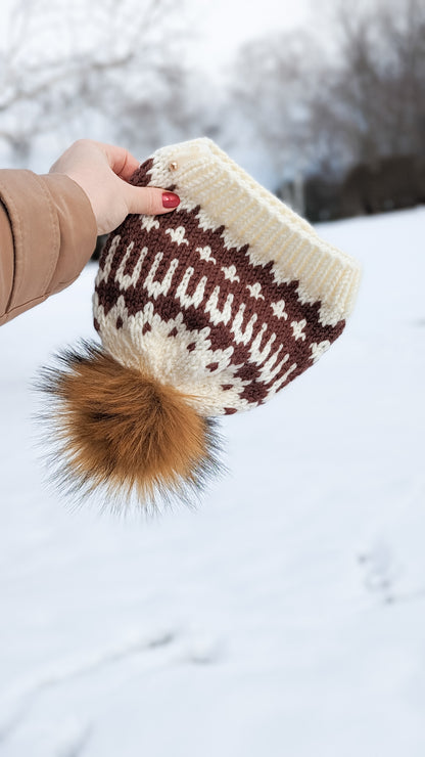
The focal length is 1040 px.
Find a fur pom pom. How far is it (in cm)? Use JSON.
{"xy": [125, 431], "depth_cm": 86.9}
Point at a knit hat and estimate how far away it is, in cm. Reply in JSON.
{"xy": [194, 325], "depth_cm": 84.5}
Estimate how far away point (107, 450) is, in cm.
87.5
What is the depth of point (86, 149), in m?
0.881
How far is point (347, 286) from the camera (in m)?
0.869
